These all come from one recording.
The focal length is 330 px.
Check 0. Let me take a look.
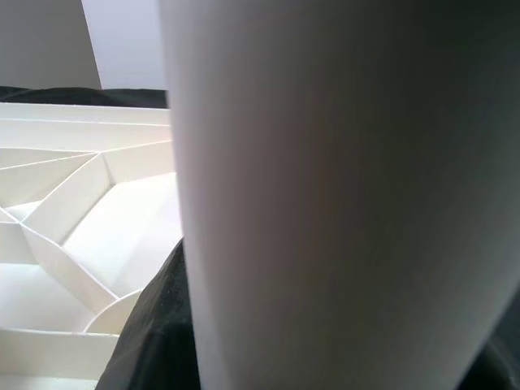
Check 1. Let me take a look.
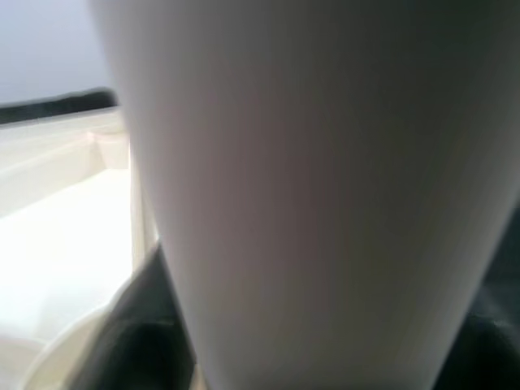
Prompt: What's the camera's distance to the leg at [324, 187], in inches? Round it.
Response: 2 inches

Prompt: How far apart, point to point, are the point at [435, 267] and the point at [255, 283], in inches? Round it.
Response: 1 inch

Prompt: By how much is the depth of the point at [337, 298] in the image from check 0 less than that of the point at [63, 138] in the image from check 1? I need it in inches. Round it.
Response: 8 inches

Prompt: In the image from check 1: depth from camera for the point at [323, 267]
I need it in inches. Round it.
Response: 2 inches

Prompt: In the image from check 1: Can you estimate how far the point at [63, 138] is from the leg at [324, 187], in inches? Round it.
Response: 11 inches

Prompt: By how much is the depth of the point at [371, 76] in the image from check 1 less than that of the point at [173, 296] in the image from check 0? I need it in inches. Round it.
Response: 1 inch

